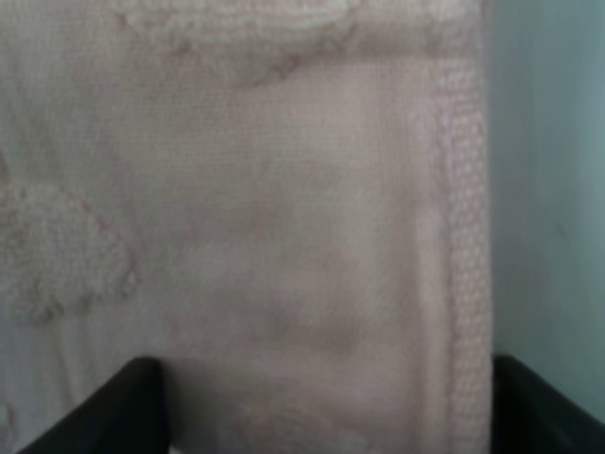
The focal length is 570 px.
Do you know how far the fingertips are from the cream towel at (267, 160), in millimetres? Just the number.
46

